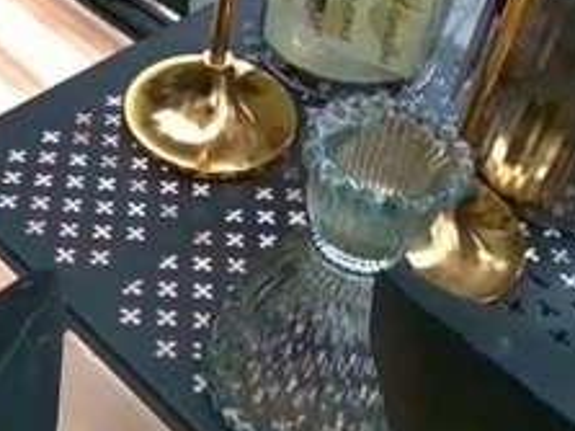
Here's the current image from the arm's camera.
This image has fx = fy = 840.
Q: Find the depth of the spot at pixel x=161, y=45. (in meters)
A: 0.354 m.
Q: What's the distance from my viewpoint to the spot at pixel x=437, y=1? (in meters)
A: The spot at pixel x=437, y=1 sits about 0.288 m away.
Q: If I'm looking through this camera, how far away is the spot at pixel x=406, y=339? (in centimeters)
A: It's about 9.8 cm away.
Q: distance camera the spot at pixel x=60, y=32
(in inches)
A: Looks like 22.5 in.
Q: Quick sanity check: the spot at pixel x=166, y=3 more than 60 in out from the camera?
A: No.
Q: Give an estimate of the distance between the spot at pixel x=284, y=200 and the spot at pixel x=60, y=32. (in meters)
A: My estimate is 0.335 m.
